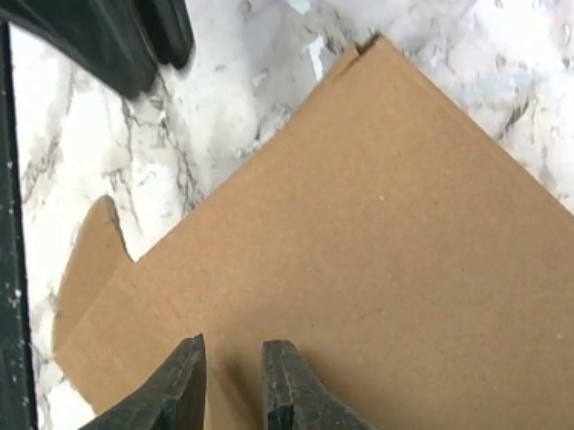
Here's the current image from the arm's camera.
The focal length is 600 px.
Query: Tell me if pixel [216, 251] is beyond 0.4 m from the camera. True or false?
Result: False
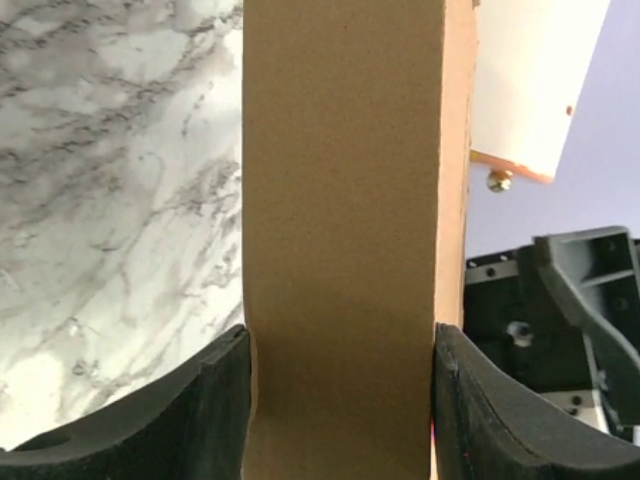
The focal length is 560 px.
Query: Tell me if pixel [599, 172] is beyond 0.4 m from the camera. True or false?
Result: True
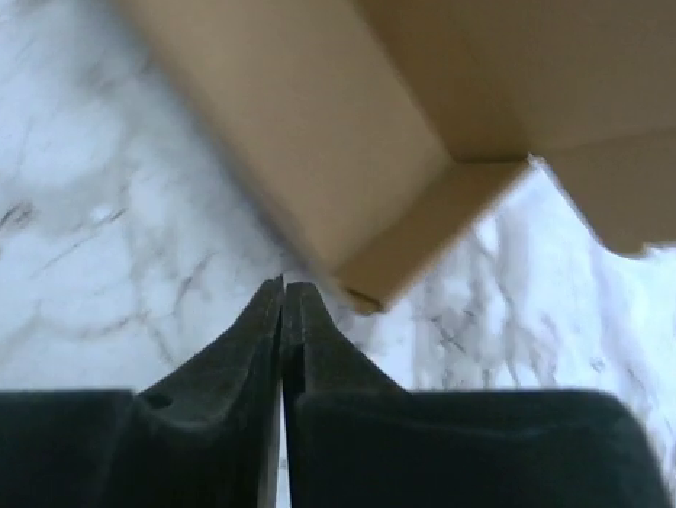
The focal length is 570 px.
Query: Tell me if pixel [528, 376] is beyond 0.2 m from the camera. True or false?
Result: True
